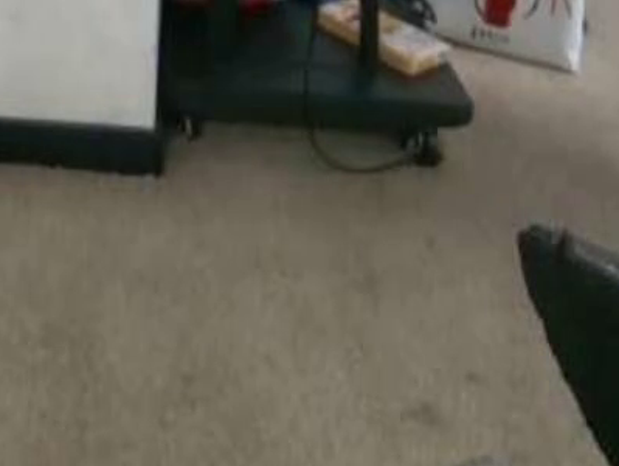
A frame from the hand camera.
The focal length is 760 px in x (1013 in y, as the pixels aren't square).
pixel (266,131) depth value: 1.07 metres
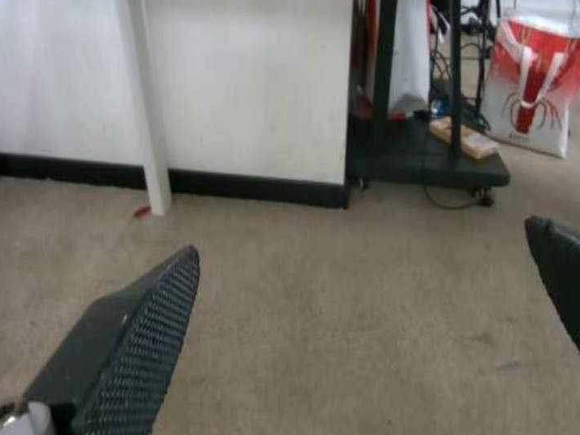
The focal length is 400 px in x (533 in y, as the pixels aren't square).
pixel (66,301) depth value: 0.74 metres
